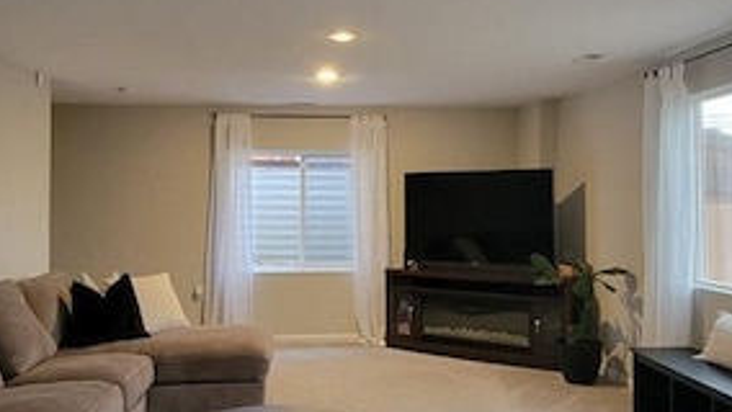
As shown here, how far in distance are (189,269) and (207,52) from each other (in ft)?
9.79

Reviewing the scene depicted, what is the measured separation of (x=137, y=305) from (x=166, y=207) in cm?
237

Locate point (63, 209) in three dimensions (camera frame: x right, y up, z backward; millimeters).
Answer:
(-2834, -29, -6720)

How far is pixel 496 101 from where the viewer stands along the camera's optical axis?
263 inches

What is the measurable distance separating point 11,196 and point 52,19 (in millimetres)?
1592

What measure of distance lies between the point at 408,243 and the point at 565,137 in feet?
5.68

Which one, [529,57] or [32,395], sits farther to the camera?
[529,57]

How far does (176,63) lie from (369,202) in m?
2.75

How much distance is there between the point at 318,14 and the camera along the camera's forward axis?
3464mm

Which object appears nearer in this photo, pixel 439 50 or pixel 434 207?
pixel 439 50

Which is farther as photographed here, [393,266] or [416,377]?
[393,266]

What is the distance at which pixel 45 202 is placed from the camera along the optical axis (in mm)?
5283

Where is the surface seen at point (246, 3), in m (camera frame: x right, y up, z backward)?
(-0.55, 0.94, -3.28)

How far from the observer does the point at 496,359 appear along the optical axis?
6079 mm

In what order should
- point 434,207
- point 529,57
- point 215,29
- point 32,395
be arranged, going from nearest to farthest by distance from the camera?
1. point 32,395
2. point 215,29
3. point 529,57
4. point 434,207

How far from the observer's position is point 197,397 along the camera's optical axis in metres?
4.12

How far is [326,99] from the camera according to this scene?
21.0 ft

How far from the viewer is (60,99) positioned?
6.39 metres

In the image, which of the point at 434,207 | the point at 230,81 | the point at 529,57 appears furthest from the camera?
the point at 434,207

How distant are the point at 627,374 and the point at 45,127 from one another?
4.68 metres

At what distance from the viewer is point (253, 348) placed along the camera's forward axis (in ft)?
13.8

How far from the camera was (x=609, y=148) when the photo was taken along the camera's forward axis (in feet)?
18.3

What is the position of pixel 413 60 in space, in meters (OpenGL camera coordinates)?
(0.31, 0.95, -4.62)
